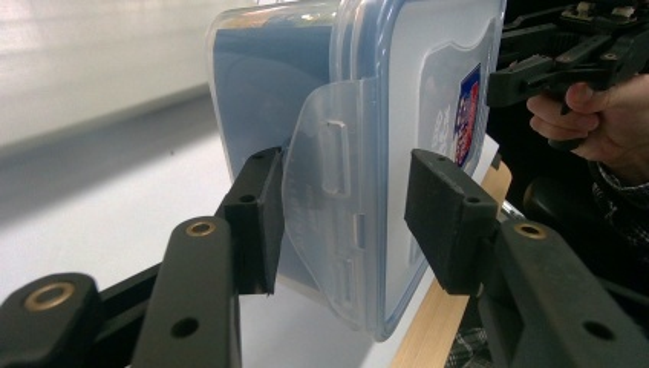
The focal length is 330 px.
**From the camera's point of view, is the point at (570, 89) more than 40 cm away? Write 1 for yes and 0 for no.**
0

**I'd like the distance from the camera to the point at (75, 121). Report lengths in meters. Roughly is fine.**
0.22 m

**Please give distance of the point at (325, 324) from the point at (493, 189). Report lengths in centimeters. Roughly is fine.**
35 cm

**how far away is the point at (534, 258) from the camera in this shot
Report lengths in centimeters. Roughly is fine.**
6 cm

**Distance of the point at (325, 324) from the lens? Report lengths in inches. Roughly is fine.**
9 in

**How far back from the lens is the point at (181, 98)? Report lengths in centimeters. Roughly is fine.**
27 cm

